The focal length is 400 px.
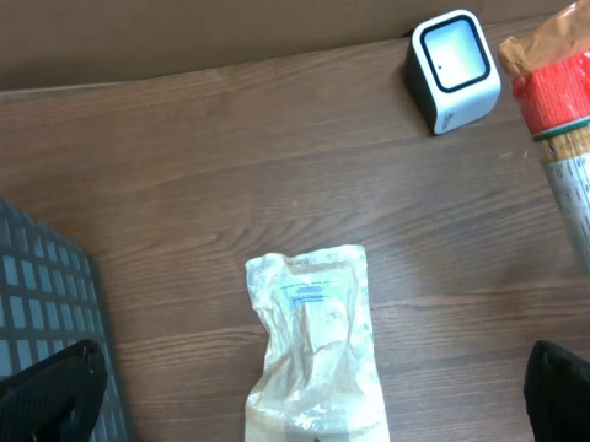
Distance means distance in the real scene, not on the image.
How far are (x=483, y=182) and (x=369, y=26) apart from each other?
272 millimetres

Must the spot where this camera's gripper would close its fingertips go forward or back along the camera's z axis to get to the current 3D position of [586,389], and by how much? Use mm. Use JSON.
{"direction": "back", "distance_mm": 27}

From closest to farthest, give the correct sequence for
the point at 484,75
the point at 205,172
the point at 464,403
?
the point at 464,403
the point at 484,75
the point at 205,172

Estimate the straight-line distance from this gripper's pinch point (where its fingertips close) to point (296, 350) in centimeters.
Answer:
39.8

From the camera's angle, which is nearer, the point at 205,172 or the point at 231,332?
the point at 231,332

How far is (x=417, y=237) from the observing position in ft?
1.648

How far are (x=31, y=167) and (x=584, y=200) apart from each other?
0.661 metres

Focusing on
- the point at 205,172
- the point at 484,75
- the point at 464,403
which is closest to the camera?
the point at 464,403

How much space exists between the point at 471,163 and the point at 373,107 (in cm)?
15.5

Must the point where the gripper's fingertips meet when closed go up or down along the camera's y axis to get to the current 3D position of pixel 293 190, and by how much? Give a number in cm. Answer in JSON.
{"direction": "up", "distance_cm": 7.4}

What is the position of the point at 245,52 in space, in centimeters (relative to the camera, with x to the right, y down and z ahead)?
(-7.4, -25.3, 60.1)

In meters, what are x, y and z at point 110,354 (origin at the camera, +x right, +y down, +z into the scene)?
(-0.219, 0.158, 0.478)

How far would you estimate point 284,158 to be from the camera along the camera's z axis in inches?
21.65

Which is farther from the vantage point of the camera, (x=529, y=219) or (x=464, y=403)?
(x=529, y=219)

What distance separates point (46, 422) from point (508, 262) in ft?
1.681

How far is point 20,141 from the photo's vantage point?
598 mm

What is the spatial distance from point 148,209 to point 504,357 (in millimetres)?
487

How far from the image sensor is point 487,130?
53.3cm

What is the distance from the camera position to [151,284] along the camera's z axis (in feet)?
1.704

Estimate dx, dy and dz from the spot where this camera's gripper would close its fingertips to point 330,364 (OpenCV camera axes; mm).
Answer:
(37, 129, 357)

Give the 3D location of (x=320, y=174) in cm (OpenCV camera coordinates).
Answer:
(3.4, -6.2, 53.9)

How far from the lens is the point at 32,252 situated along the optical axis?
1.275 feet

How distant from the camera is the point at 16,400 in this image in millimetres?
69

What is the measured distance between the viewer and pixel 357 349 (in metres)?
0.460

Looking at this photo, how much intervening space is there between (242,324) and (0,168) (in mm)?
426

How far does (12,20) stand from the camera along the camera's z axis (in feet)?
1.733

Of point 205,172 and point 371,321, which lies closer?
point 371,321
